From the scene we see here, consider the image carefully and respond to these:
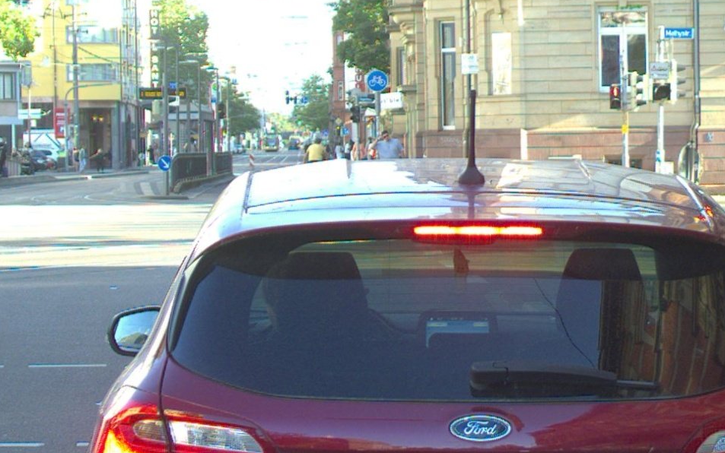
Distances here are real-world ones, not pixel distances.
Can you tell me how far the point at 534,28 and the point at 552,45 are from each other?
0.63 metres

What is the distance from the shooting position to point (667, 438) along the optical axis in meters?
4.85

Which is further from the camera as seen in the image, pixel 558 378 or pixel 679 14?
pixel 679 14

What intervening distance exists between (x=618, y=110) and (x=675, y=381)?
2314 inches

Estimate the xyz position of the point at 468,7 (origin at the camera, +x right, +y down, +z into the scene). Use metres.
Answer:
(2.85, -5.85, 69.90)

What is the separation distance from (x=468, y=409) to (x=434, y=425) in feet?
0.29

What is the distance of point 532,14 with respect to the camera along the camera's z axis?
208ft

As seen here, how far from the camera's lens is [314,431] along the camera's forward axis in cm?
491

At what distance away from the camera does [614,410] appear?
15.9ft

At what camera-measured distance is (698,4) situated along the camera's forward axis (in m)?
62.9

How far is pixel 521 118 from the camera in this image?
63877 mm

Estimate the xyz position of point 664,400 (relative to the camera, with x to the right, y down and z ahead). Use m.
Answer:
(0.58, 0.33, 4.96)

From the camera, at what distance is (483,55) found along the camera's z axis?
6977 cm

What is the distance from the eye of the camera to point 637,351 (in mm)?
4974

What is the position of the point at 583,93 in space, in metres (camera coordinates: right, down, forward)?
(5.36, -3.20, 63.26)

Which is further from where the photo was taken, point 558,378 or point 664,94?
point 664,94

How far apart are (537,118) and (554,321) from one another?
2313 inches

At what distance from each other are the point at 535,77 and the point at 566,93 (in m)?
0.85

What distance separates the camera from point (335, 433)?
16.0 ft

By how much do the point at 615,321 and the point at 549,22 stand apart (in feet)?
193
